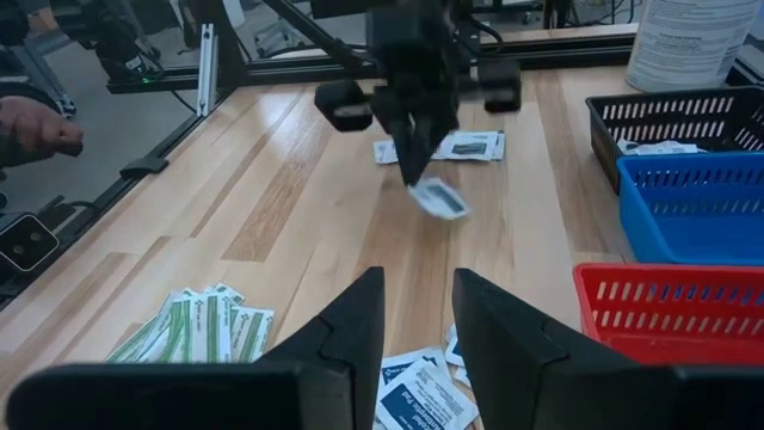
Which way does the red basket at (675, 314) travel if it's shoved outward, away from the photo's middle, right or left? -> right
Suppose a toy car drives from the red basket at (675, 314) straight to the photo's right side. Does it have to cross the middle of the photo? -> no
